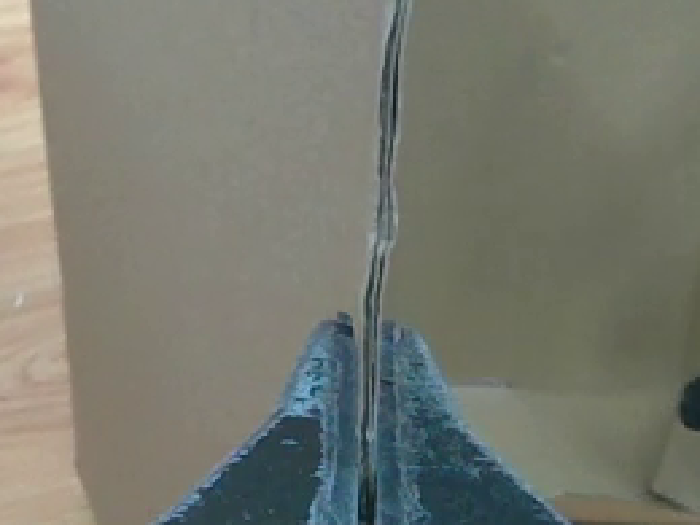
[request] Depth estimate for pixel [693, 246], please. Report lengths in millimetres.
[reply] 380 millimetres.
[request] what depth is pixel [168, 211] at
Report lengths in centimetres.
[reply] 20.1 centimetres.
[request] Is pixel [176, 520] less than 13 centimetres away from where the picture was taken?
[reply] Yes.
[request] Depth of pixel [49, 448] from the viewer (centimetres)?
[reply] 39.8 centimetres.
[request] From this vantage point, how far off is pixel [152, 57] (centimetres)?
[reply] 18.7 centimetres.
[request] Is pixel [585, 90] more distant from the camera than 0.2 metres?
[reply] Yes.
